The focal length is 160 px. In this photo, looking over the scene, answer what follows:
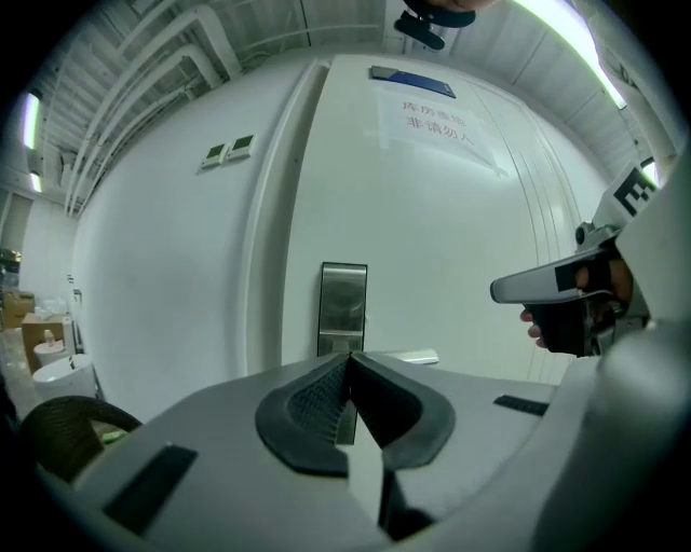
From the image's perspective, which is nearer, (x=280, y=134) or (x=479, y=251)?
(x=479, y=251)

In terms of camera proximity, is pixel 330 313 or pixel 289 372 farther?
pixel 330 313

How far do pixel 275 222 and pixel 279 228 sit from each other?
0.015 meters

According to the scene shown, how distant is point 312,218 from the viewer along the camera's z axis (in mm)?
263

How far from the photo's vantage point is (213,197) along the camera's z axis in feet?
1.127

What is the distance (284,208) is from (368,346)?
0.999 ft

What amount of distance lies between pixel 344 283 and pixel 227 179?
43.3 centimetres

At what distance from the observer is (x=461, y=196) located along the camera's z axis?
0.889 feet

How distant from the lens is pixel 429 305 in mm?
249

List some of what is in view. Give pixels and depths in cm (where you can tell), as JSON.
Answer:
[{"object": "lock plate", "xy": [343, 302], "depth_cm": 24.1}, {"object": "paper sign", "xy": [438, 118]}]

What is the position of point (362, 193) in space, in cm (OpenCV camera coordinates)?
(2.7, -14.2, 26.8)

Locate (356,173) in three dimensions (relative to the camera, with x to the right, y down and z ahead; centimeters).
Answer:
(1.9, -18.7, 27.2)

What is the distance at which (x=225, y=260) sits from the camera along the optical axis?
0.319m

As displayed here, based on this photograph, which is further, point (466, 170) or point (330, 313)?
point (466, 170)

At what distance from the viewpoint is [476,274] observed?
0.842 ft

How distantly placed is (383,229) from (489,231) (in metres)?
0.233

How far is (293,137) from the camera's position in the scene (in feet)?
1.085

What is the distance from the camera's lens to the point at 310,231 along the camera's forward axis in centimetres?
26.0
